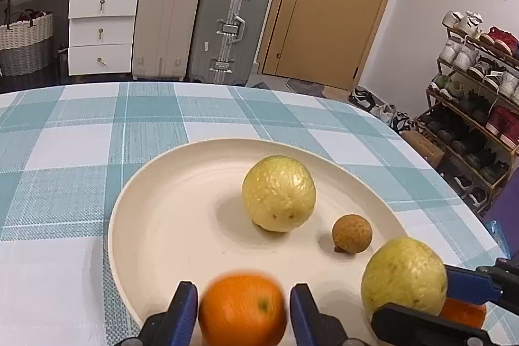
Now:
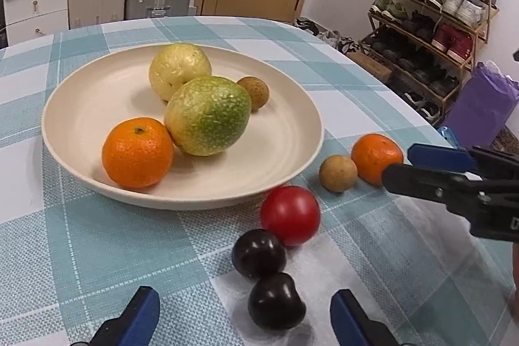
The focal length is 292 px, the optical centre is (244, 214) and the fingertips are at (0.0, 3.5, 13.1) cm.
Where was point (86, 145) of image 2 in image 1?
[159, 273]
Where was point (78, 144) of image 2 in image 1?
[150, 269]
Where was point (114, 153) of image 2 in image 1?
[225, 320]
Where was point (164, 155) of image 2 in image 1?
[272, 331]
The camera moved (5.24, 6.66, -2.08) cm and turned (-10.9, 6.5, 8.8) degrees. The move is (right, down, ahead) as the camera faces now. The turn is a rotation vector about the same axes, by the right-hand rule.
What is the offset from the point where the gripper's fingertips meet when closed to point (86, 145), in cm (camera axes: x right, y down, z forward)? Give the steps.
Same point in image 1: (159, 273)
Lens distortion: too large to triangulate
Depth ≈ 19.5 cm
Right of the camera ≈ -12.0 cm
Down from the camera ≈ -5.3 cm
Offset = (right, down, depth) − fingertips = (-12.0, -5.3, 19.5) − (0.0, 3.5, 13.1) = (-12.0, -8.8, 6.4) cm
Is that point where the fingertips would close? no
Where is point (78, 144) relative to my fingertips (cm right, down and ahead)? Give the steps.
Same point in image 1: (150, 269)
Lens distortion: too large to triangulate
Depth ≈ 19.4 cm
Right of the camera ≈ -12.7 cm
Down from the camera ≈ -5.4 cm
Offset = (right, down, depth) − fingertips = (-12.7, -5.4, 19.4) − (0.0, 3.5, 13.1) = (-12.7, -8.9, 6.3) cm
Is that point where the fingertips would close? no
